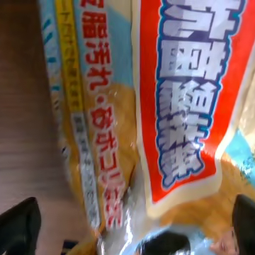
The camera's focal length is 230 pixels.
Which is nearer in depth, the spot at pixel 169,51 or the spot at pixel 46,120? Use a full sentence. Of the spot at pixel 169,51 and the spot at pixel 46,120, the one in front from the camera's view is the spot at pixel 169,51.
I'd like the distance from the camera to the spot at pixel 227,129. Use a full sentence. The z-distance from the camera to the spot at pixel 227,129 is 9.6 cm.
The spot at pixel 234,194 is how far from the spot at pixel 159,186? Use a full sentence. The Euclidean distance from the spot at pixel 159,186 to the spot at pixel 234,194 measures 4.5 cm.
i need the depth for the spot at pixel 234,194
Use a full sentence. Seen from the camera, the spot at pixel 234,194 lies at a depth of 11.3 cm.
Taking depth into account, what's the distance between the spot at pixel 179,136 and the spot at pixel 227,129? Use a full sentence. A straight line from the spot at pixel 179,136 to the spot at pixel 227,129 would be 2.1 cm long.
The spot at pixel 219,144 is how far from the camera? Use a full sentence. The z-distance from the camera to the spot at pixel 219,144 is 10.2 cm.
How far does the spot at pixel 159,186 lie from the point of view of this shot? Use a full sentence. Relative to the camera, the spot at pixel 159,186 sits at a depth of 9.5 cm.
